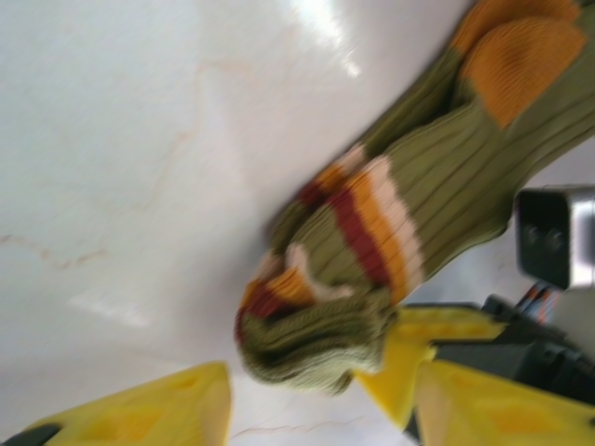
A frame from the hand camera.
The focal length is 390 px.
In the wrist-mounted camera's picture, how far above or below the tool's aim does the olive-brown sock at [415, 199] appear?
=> 20 mm up.
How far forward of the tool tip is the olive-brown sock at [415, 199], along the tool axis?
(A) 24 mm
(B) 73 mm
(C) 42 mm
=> (B)
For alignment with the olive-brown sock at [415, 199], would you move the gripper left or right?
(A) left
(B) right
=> (B)
